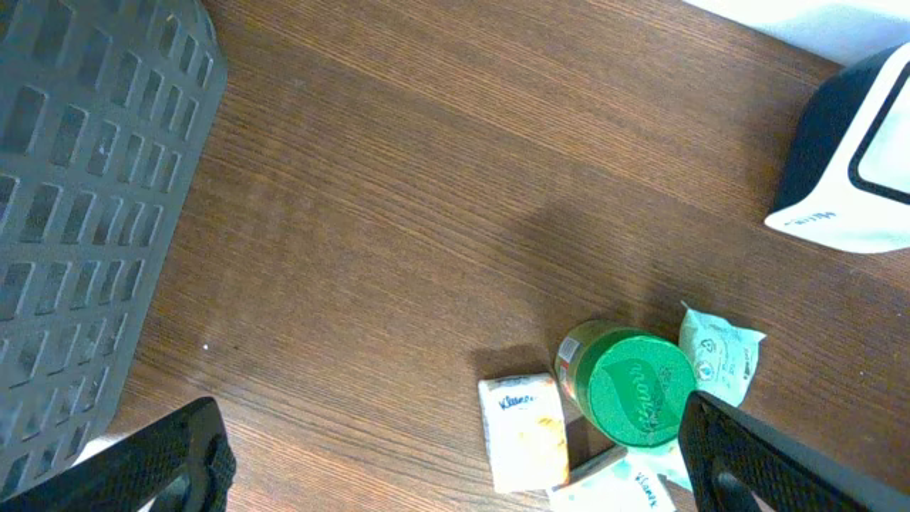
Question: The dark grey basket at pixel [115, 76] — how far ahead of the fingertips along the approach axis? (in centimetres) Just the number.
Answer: 17.3

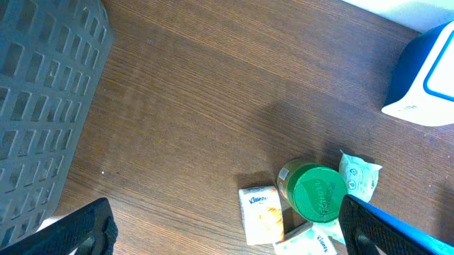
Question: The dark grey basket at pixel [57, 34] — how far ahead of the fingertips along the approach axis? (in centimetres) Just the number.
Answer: 17.3

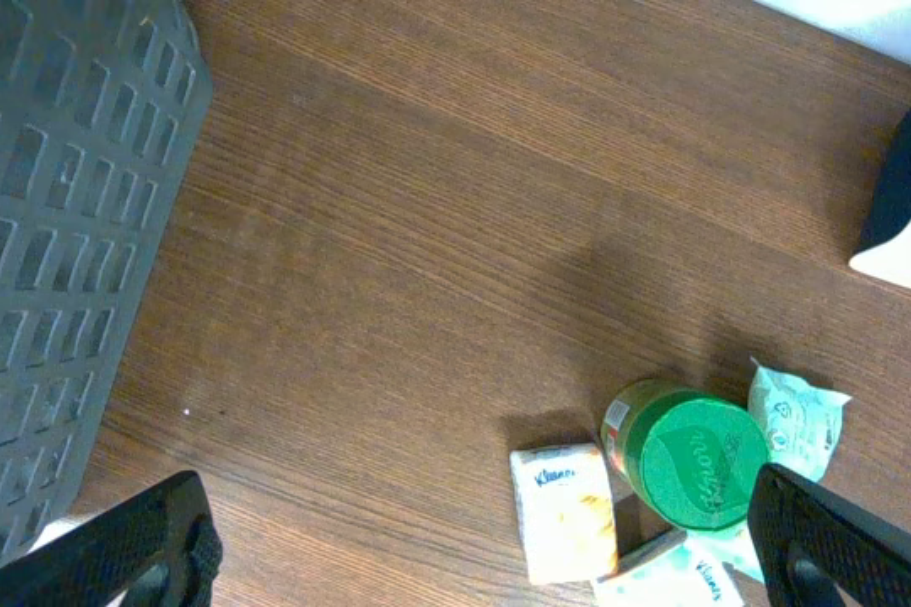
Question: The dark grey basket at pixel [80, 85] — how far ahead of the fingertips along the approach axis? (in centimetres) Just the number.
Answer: 16.7

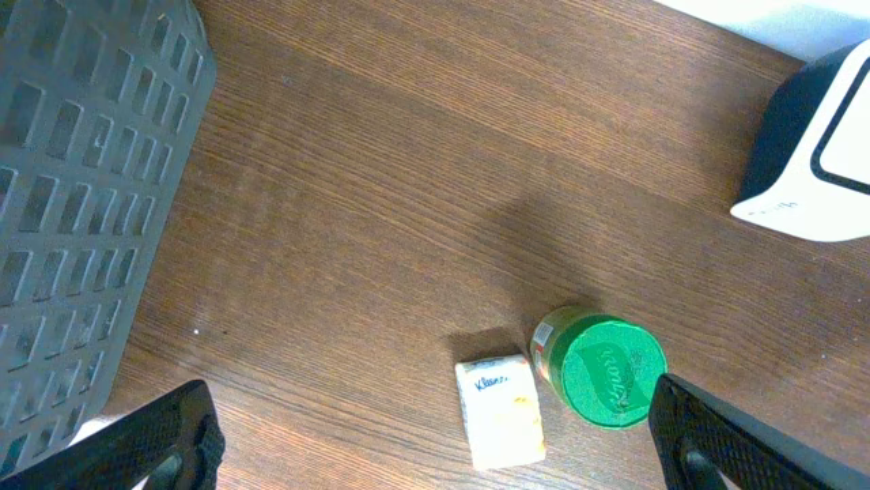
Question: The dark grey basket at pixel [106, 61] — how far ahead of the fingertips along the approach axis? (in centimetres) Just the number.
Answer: 16.5

